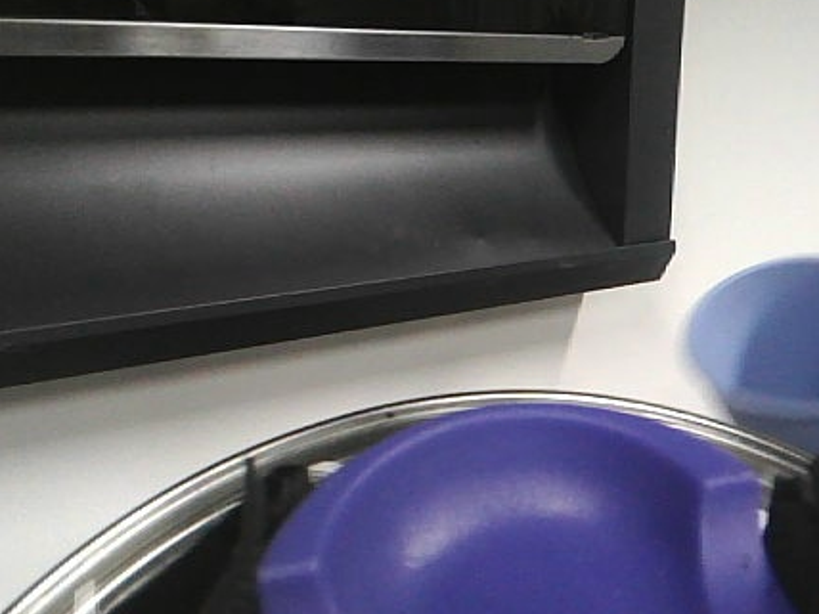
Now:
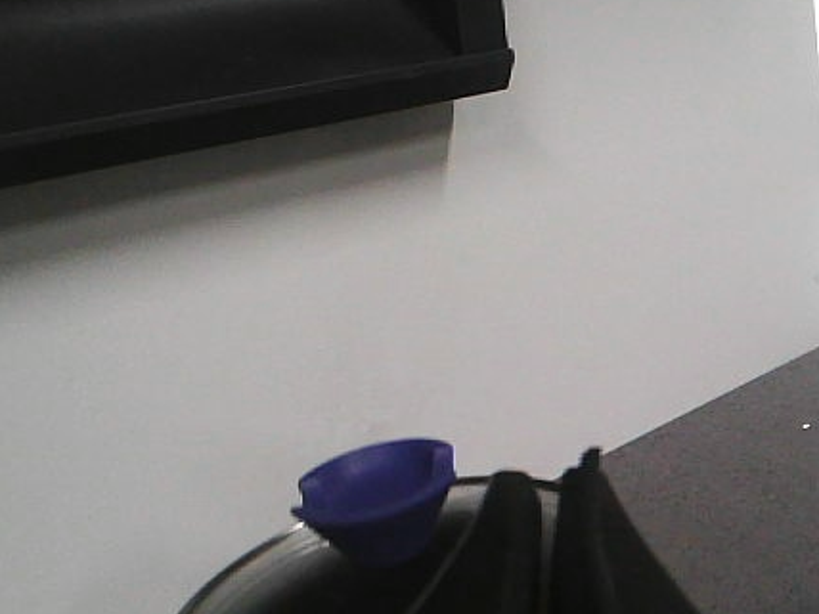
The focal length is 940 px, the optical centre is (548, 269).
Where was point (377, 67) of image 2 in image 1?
[531, 252]
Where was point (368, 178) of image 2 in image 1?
[487, 354]
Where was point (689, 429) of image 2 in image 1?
out of view
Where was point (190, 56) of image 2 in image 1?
[337, 227]
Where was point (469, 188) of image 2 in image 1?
[589, 369]
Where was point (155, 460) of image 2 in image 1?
out of view
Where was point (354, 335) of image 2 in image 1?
hidden
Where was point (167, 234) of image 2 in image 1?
[267, 405]
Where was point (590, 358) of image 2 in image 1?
hidden
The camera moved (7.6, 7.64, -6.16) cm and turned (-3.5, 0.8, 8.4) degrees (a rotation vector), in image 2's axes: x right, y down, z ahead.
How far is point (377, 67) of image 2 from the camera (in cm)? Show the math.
Same point in image 1: (531, 252)
Lens distortion: small
With the camera's turn undone = (531, 252) rotated by (3.5, -0.8, -8.4) degrees = (511, 198)
Shift in x = 511 − 377 = 134 px
Pixels from centre = 511 − 548 = -37 px
Depth = (focal length × move right − pixels from centre × move ahead) ÷ shift = (940 × 7.6 − (-37) × (-6.16)) ÷ 134 = (7144 − 227.92) ÷ 134 = 6916.08 ÷ 134 = 51.6 cm
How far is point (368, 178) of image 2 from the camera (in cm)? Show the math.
Same point in image 1: (487, 354)
Lens distortion: small
With the camera's turn undone = (487, 354) rotated by (3.5, -0.8, -8.4) degrees = (483, 306)
Shift in y = 306 − 178 = 128 px
Pixels from centre = 306 − 269 = 37 px
Depth = (focal length × move down − pixels from centre × move ahead) ÷ shift = (940 × 7.64 − 37 × (-6.16)) ÷ 128 = (7181.6 − (-227.92)) ÷ 128 = 7409.52 ÷ 128 = 57.9 cm
